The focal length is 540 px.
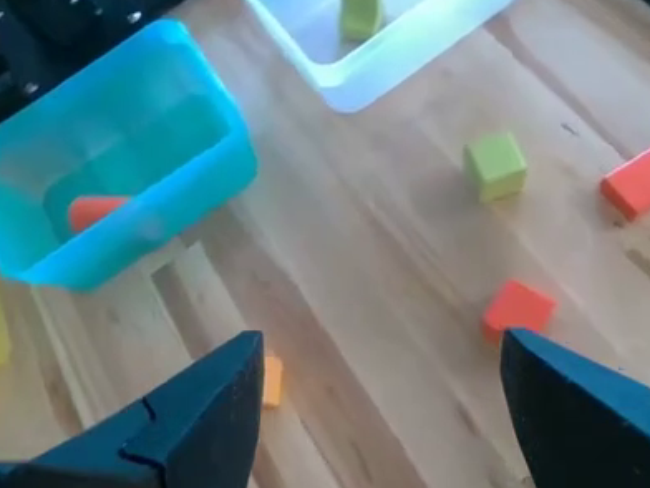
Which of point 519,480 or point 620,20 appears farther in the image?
point 620,20

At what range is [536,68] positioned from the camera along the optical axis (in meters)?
0.387

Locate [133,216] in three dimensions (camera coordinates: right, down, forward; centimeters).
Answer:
(-12.6, -1.8, 35.7)

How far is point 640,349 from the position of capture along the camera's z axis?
0.305 m

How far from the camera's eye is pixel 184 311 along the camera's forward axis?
38.3 centimetres

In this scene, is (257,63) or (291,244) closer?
(291,244)

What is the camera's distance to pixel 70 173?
0.451 m

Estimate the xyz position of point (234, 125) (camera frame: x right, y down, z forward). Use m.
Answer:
(-0.058, -0.076, 0.351)

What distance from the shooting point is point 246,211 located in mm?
401

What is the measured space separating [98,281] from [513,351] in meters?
0.364

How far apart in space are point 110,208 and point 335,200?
0.164 meters

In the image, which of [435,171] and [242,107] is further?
[242,107]

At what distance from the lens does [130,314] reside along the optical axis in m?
0.392

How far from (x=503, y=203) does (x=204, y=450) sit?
1.050ft

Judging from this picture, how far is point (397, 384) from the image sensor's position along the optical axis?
0.331 metres

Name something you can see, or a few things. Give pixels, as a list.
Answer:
- clear tray [377,27]

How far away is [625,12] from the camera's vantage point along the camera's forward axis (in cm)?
38.6

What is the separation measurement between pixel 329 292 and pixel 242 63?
0.216 meters
